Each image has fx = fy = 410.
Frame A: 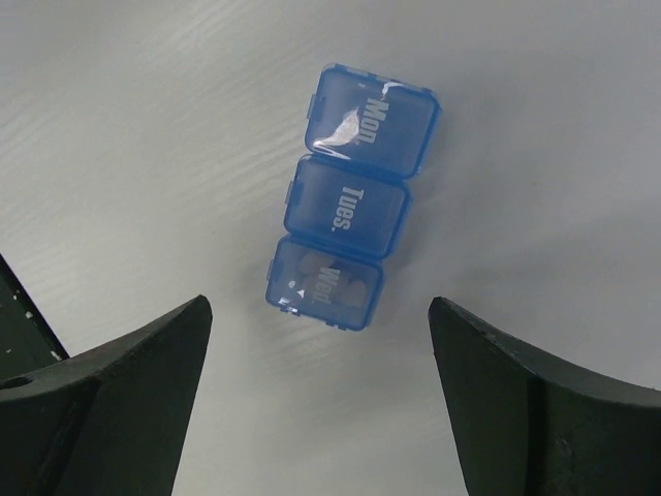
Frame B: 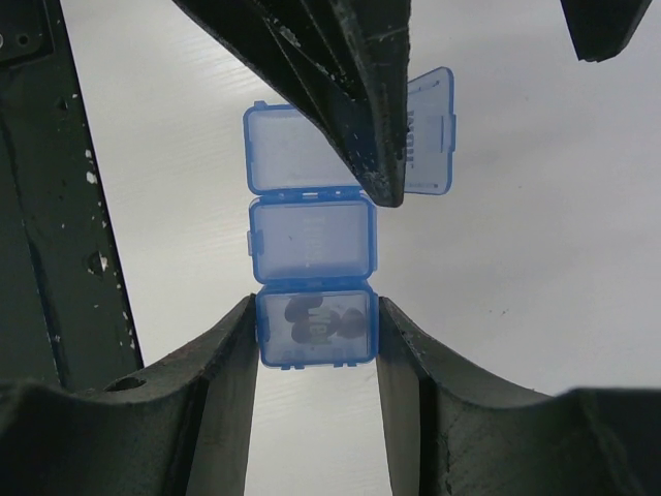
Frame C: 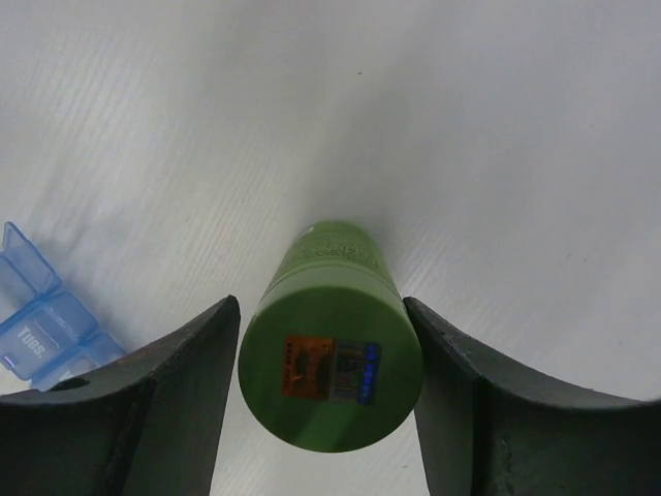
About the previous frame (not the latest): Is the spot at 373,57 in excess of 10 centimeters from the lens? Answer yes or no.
no

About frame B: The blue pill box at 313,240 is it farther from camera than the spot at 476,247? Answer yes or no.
no

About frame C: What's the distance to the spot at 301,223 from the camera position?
20.4 centimeters

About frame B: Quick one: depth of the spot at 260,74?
10.3 centimeters

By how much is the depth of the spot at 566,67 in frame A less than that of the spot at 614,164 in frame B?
13.5 centimeters

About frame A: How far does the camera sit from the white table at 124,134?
16.1 centimeters

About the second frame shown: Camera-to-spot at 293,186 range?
12.2 centimeters

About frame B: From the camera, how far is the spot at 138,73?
29.9 centimeters

